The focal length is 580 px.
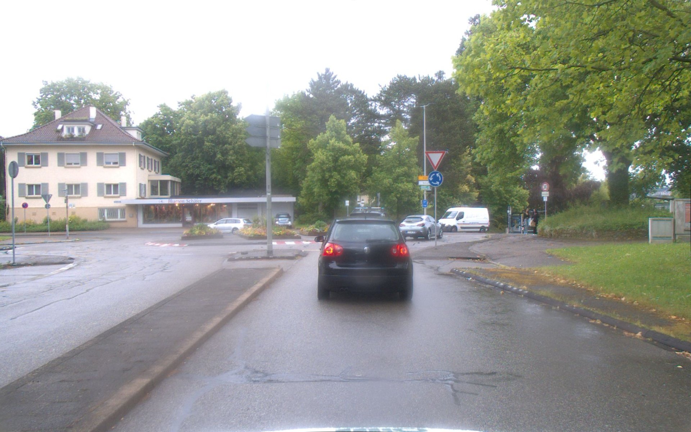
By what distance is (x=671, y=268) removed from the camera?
12243 mm

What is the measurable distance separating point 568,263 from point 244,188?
6767 centimetres

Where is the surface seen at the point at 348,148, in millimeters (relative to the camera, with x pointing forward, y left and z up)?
(57802, 231, 6100)

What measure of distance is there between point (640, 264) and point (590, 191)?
67.5m

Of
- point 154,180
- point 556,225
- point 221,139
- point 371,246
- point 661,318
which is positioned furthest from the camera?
point 221,139

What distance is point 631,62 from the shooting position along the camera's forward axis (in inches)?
435

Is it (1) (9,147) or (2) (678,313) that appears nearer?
(2) (678,313)

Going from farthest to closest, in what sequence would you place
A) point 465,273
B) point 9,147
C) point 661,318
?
1. point 9,147
2. point 465,273
3. point 661,318

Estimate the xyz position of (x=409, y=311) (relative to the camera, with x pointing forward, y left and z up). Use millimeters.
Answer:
(9256, -928, -1509)

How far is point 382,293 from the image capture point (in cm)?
1118

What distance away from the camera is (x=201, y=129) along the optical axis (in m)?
77.5

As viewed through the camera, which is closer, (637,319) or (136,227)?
(637,319)

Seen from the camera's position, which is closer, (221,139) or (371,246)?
(371,246)

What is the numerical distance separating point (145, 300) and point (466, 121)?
216ft

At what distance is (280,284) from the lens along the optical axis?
12.6 metres

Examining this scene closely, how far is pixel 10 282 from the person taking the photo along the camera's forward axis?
1548 centimetres

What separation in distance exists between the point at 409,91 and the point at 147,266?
179 feet

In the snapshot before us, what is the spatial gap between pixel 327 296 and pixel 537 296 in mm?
3930

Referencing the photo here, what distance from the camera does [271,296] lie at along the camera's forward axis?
10.8 m

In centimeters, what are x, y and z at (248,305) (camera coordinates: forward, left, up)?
(960, 169, -147)

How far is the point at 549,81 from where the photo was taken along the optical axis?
1196 cm

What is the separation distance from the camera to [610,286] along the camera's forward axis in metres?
10.9

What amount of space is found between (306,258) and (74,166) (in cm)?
5255
